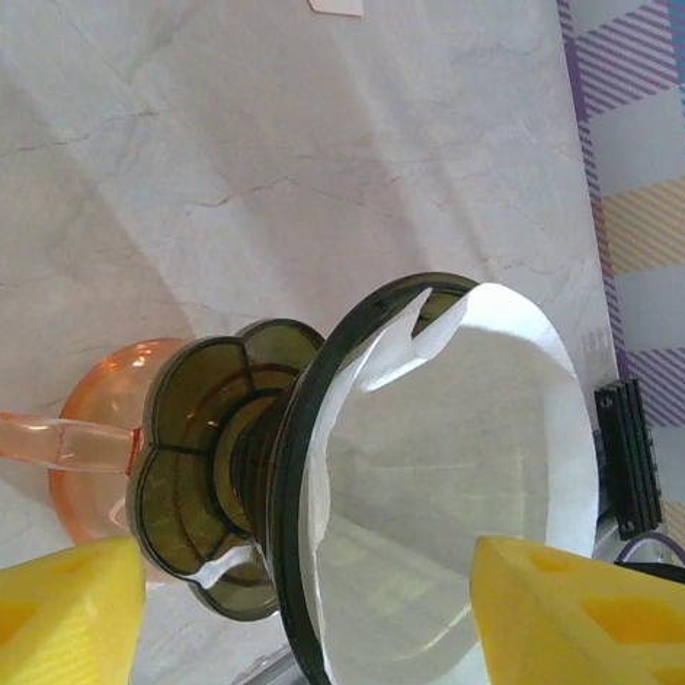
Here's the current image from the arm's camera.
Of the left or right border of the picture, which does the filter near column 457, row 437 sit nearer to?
right
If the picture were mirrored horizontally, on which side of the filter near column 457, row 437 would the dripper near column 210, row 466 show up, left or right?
right
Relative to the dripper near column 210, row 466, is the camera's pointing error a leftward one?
no
